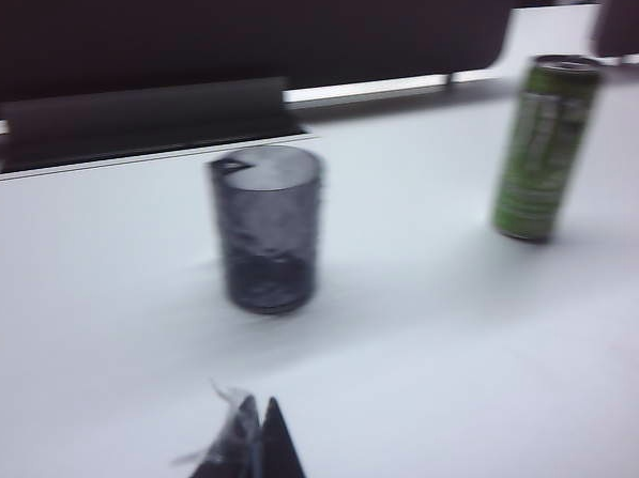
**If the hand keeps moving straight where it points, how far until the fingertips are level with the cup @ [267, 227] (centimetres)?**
Around 20.2 centimetres to go.

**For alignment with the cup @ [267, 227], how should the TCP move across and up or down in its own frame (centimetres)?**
Move the gripper 1.7 centimetres left and 7.2 centimetres down.

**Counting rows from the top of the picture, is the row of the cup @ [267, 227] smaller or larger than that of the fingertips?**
The row number is smaller for the cup @ [267, 227].

